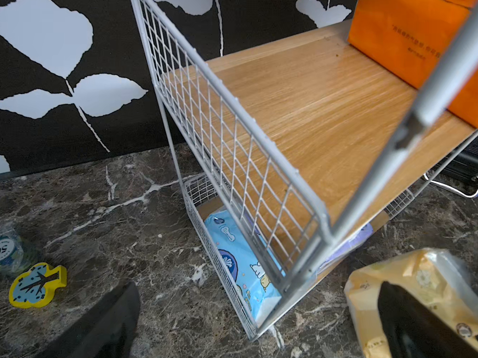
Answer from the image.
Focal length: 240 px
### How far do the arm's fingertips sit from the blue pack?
21.9 cm

